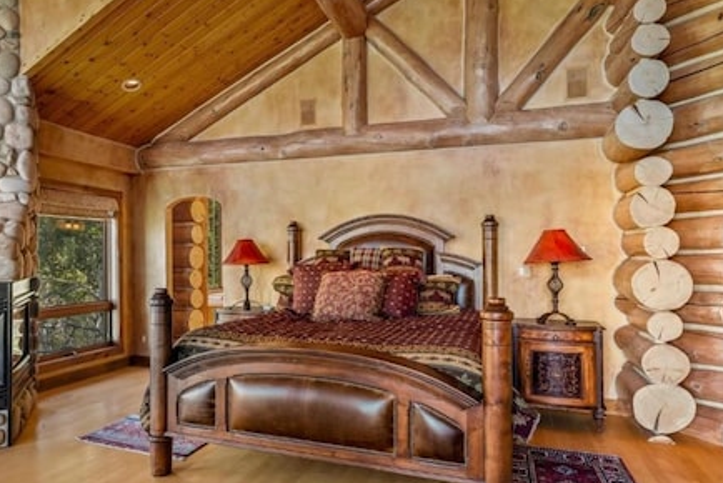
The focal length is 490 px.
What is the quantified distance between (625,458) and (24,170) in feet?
16.0

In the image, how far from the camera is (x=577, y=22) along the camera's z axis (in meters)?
4.67

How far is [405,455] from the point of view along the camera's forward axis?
236 centimetres

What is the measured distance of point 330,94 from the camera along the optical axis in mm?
5320

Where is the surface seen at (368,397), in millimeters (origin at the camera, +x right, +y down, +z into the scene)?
(34, 798, 2432)

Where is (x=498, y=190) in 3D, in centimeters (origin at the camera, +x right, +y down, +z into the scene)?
(130, -47, 482)

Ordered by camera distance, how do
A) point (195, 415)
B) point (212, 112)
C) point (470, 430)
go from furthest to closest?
point (212, 112)
point (195, 415)
point (470, 430)

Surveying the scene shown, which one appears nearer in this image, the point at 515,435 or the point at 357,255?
the point at 515,435

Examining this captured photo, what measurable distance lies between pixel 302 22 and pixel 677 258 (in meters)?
3.99

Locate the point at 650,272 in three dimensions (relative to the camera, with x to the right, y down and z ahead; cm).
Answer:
(211, 24, 374)

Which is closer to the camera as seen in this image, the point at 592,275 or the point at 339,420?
the point at 339,420

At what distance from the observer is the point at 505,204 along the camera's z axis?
480cm

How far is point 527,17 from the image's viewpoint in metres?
4.85

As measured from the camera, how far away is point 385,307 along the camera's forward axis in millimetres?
3998

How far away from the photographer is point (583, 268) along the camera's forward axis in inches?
181

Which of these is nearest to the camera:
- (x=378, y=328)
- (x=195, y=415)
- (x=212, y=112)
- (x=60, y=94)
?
(x=195, y=415)

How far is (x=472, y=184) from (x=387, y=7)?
203cm

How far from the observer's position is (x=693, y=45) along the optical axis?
374 cm

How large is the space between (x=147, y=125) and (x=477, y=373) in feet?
15.5

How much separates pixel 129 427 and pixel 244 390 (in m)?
1.64

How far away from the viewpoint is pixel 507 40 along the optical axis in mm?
4863

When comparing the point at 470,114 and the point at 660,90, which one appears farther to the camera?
the point at 470,114

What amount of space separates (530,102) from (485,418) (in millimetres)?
3417
